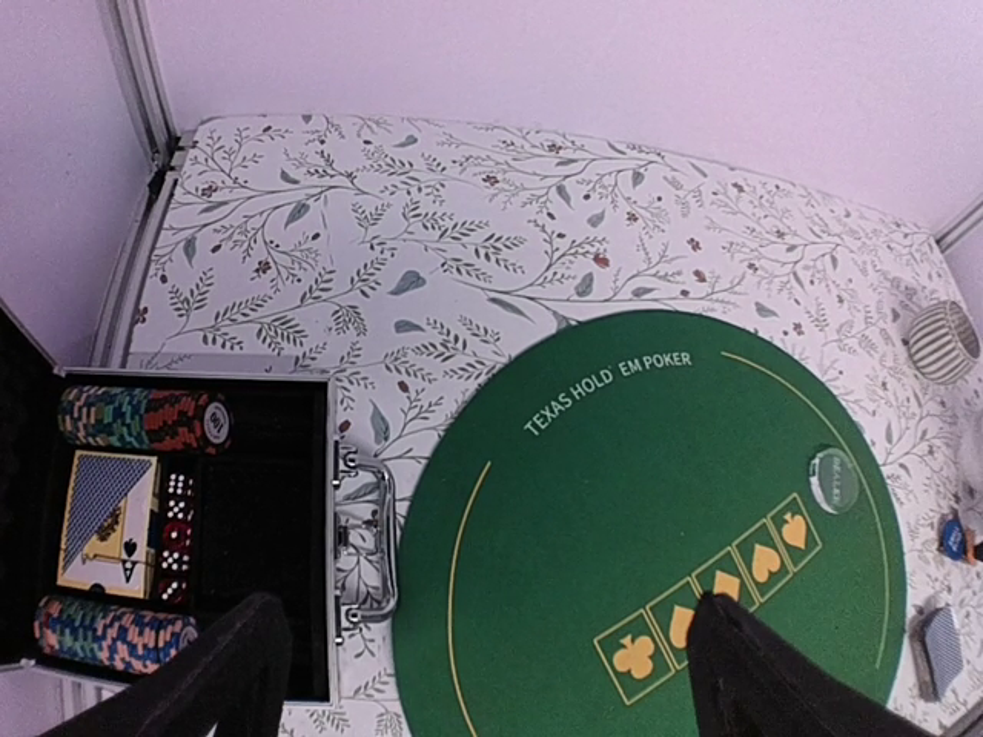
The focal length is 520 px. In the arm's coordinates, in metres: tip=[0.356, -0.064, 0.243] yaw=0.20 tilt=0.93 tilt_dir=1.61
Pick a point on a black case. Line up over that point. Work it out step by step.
Black case: at (264, 515)
Spot straight below the gripper: (407, 610)
Gap right in the image ≈ -0.094 m
Gap up in the image ≈ 0.053 m
Image right, in the arm's axes = (cos(yaw), sin(yaw)) = (cos(0.20), sin(0.20)) = (0.980, 0.199)
Image up, in the arm's axes = (-sin(yaw), cos(yaw)) = (-0.199, 0.980)
Move = gap right * image right + gap up * image up = -0.094 * (0.980, 0.199) + 0.053 * (-0.199, 0.980) = (-0.103, 0.033) m
New position = tip + move = (0.356, -0.064) + (-0.103, 0.033) = (0.253, -0.031) m
Distance to move = sqrt((-0.103)^2 + 0.033^2) = 0.108 m
Lined up before moving (within 0.02 m)? 0.108 >= 0.02, so no
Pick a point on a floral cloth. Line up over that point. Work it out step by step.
Floral cloth: at (390, 257)
Spot straight below the gripper: (407, 610)
Gap right in the image ≈ -0.030 m
Gap up in the image ≈ 0.264 m
Image right, in the arm's axes = (cos(yaw), sin(yaw)) = (cos(0.20), sin(0.20)) = (0.980, 0.199)
Image up, in the arm's axes = (-sin(yaw), cos(yaw)) = (-0.199, 0.980)
Move = gap right * image right + gap up * image up = -0.030 * (0.980, 0.199) + 0.264 * (-0.199, 0.980) = (-0.082, 0.253) m
New position = tip + move = (0.356, -0.064) + (-0.082, 0.253) = (0.274, 0.189) m
Distance to move = sqrt((-0.082)^2 + 0.253^2) = 0.266 m
Lined up before moving (within 0.02 m)? 0.266 >= 0.02, so no
